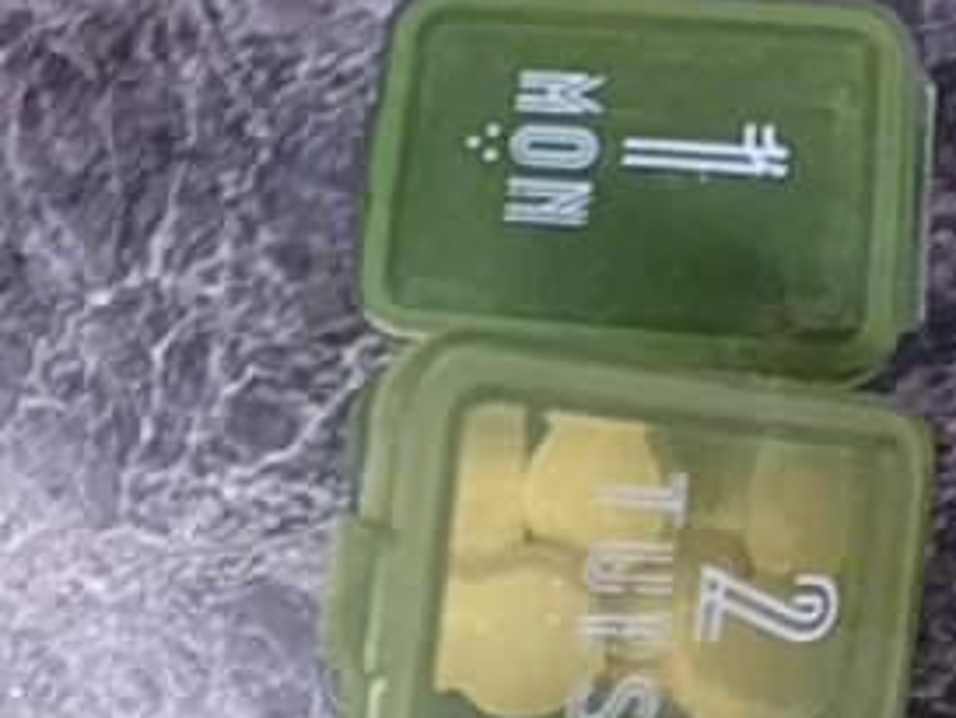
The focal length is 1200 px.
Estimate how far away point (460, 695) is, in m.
0.078
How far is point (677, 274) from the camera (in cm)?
8.3
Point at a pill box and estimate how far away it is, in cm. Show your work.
Location: (670, 176)
Endpoints: (369, 156), (921, 195)
Apparent size = √((921 − 369)² + (195 − 156)²) = 553 px
True size ≈ 4.0 cm
Distance = focal length × true size / apparent size = 1200 × 4.0 / 553 = 8.7 cm
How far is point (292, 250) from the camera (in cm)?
12.5
